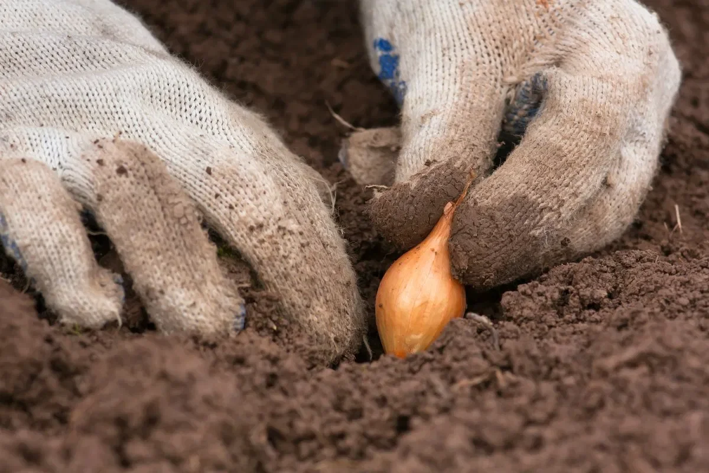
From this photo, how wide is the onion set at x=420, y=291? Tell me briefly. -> In reality, the onion set at x=420, y=291 is 2.1 cm wide.
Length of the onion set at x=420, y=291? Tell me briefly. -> The physical length of the onion set at x=420, y=291 comes to roughly 4.7 cm.
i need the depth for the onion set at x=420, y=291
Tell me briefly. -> The range from the camera to the onion set at x=420, y=291 is 24.3 cm.
